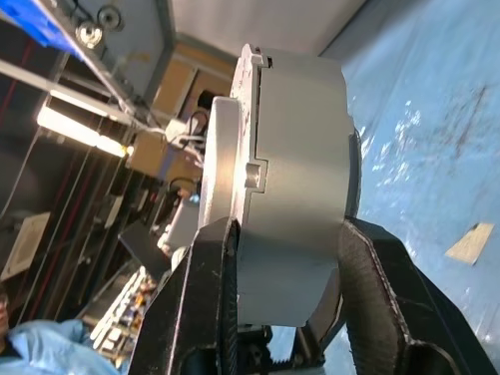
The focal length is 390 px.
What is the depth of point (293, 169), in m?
0.096
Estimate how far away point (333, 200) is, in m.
0.096
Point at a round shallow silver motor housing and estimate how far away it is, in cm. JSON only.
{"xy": [277, 146], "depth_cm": 9.6}
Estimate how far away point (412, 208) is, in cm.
30.8
